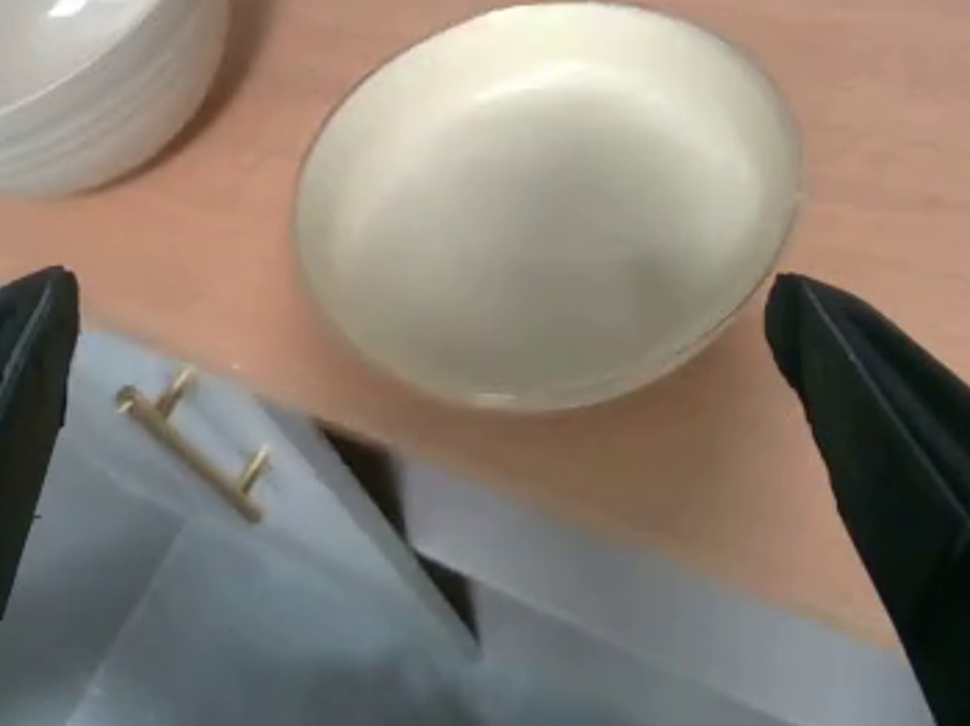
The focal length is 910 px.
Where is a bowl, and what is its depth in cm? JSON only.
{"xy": [552, 170], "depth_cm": 31.0}
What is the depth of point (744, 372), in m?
0.252
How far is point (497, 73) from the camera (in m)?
0.329
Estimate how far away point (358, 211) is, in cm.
31.8
